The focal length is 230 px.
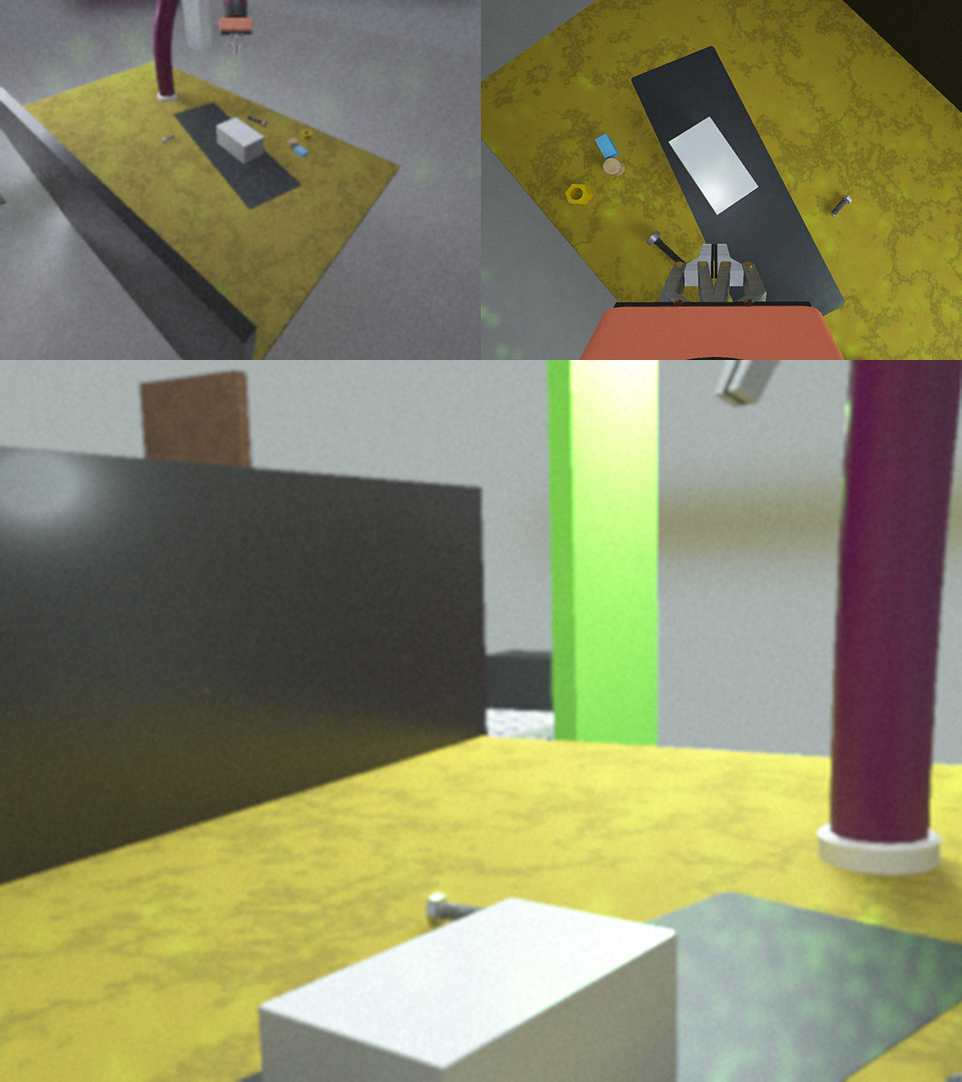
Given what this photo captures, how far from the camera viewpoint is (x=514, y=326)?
3.643 feet

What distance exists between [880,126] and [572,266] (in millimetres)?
1409

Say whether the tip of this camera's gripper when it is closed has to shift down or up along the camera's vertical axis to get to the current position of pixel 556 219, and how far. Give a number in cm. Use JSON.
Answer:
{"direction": "down", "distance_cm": 2.8}

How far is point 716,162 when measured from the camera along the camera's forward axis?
1.344 ft

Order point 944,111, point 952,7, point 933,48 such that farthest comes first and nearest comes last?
point 944,111 > point 933,48 > point 952,7

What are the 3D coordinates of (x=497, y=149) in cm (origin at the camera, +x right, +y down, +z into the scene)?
(-46.5, -6.3, 47.2)

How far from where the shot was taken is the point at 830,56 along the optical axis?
53.6 cm

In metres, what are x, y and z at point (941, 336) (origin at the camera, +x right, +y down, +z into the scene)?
(0.445, 0.317, 0.461)

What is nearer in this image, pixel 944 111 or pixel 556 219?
pixel 556 219

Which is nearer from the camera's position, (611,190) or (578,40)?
(611,190)

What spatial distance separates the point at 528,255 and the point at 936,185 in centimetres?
164.0

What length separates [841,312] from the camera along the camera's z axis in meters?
0.46

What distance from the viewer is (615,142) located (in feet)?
1.59

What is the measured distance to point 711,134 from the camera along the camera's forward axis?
0.42 m

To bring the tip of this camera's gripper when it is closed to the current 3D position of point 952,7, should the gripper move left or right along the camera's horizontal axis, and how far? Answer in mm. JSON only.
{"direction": "right", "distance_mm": 435}

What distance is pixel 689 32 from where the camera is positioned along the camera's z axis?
528 mm

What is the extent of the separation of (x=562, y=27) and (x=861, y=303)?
2.889ft

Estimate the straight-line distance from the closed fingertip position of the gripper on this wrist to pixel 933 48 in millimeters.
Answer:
651

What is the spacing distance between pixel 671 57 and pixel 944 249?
731 mm

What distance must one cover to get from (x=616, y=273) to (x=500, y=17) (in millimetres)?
1798

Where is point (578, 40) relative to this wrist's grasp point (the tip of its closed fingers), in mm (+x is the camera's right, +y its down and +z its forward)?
(-316, -369, 341)

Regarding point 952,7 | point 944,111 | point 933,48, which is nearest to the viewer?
point 952,7

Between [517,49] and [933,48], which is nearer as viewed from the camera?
[933,48]

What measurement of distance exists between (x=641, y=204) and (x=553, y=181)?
0.617 ft

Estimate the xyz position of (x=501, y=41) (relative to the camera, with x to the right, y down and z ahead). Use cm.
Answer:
(-126.4, -80.1, 130.8)

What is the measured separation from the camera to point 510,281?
44.77 inches

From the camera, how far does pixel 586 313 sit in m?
1.13
